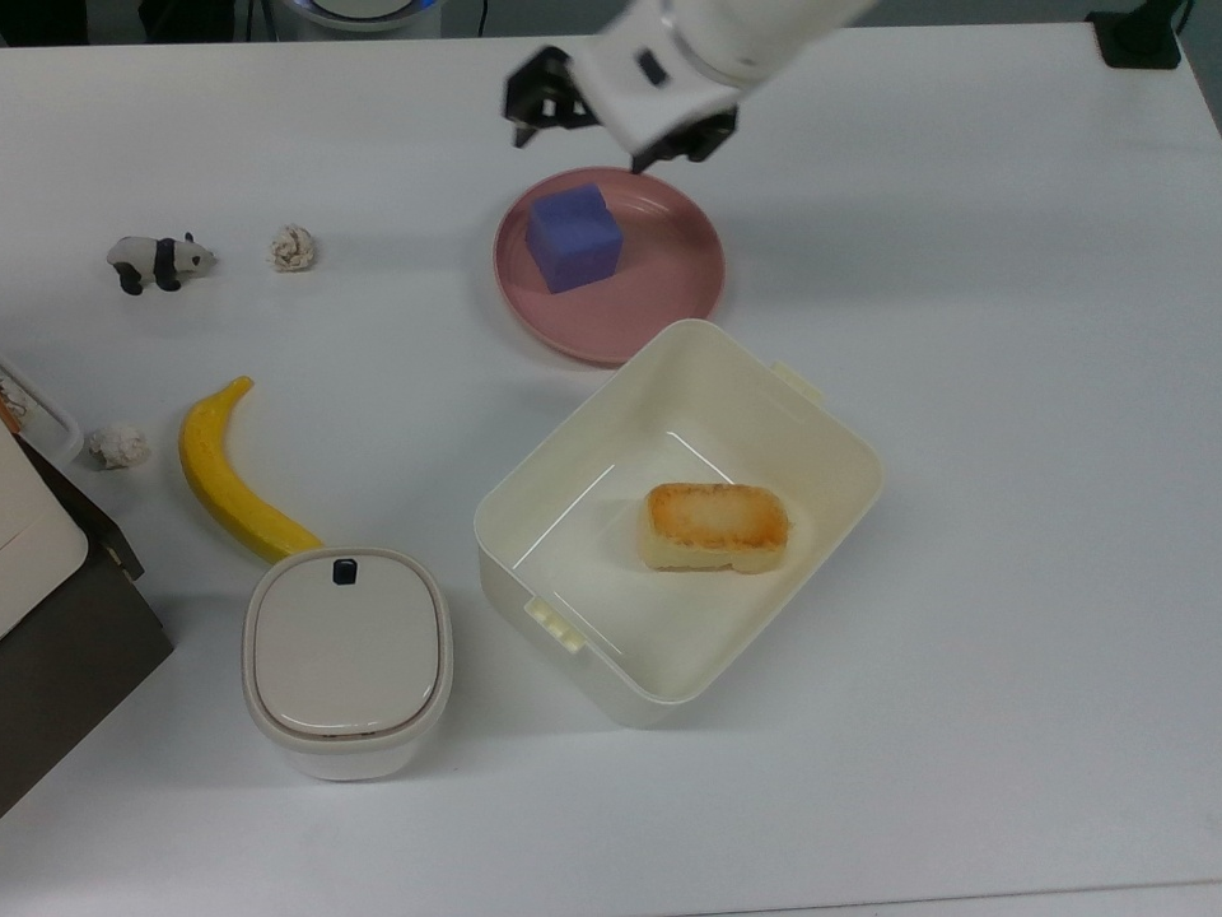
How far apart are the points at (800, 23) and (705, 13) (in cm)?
5.3
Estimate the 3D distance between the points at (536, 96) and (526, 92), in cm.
0.7
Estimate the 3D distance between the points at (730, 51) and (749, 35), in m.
0.018
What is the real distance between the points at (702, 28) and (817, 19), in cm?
6.4
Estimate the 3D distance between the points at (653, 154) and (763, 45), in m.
0.216
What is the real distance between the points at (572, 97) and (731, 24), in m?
0.187
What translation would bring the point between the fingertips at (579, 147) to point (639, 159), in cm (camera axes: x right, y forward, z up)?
4.4, 0.1, -0.9
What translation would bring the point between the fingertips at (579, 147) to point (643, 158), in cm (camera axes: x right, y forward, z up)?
4.5, -0.5, -1.0
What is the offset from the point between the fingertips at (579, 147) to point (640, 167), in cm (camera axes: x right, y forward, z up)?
4.4, -0.2, -1.5
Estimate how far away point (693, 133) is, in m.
0.791
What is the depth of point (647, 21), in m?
0.612
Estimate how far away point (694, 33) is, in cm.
59.8
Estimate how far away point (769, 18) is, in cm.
55.7
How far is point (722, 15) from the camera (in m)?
0.579
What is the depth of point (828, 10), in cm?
54.3
